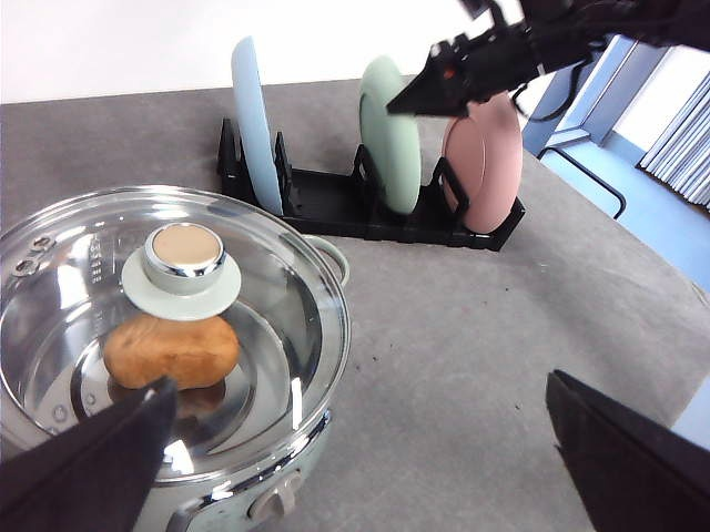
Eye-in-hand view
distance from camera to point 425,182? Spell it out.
Eighty-two centimetres.
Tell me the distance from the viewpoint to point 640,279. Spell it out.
Eighty-two centimetres.
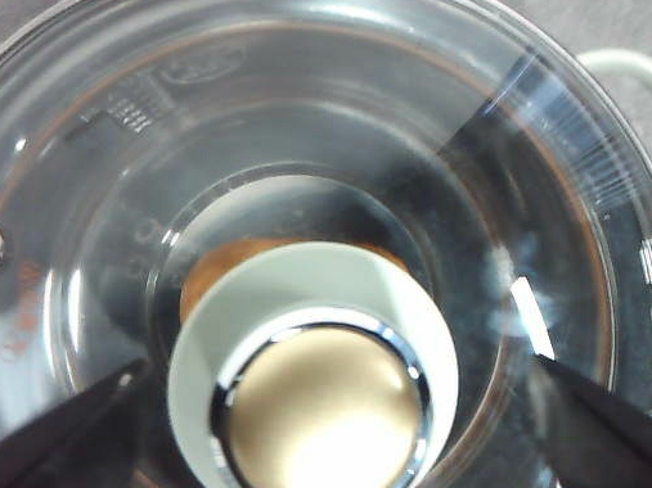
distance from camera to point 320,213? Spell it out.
Twenty-seven centimetres.
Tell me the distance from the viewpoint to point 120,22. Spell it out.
Sixteen centimetres.
